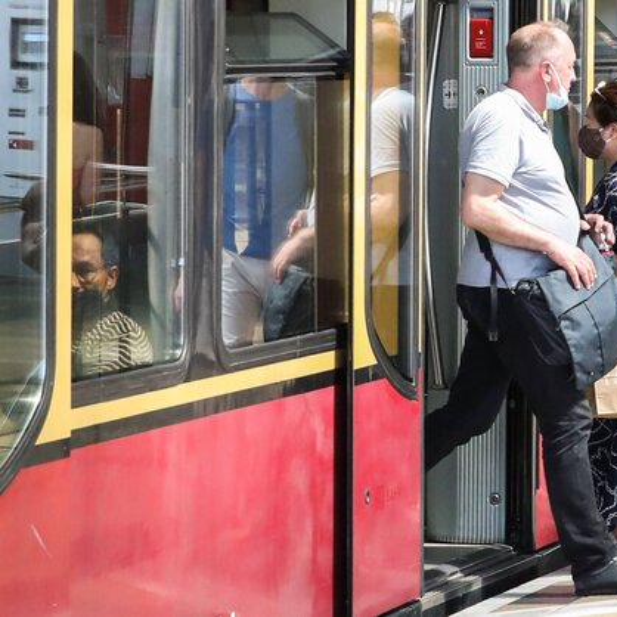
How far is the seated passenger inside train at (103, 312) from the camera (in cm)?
926.1
